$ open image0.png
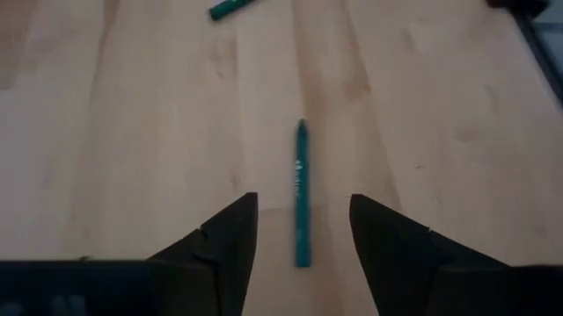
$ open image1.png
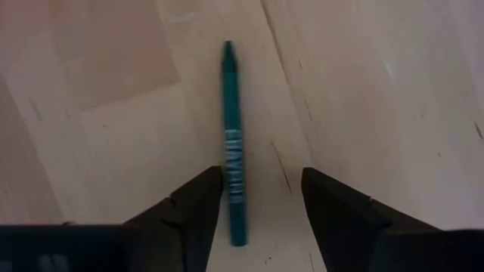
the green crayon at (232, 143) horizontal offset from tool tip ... Left by 15 mm.
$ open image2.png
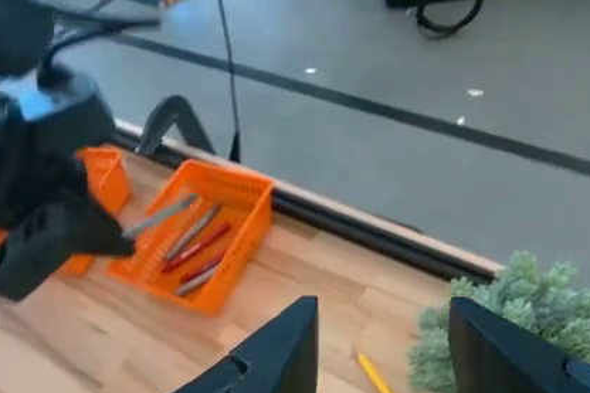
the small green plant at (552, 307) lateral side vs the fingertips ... Right.
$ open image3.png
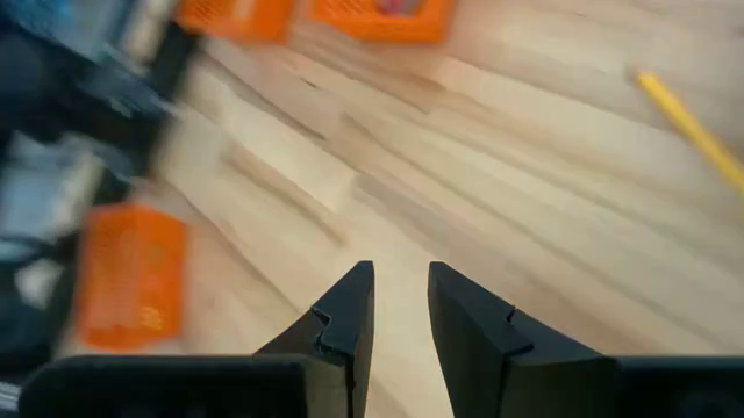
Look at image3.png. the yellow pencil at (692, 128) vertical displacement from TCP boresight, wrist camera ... Up by 24 mm.
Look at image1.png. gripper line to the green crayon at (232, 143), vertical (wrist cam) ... Up by 18 mm.
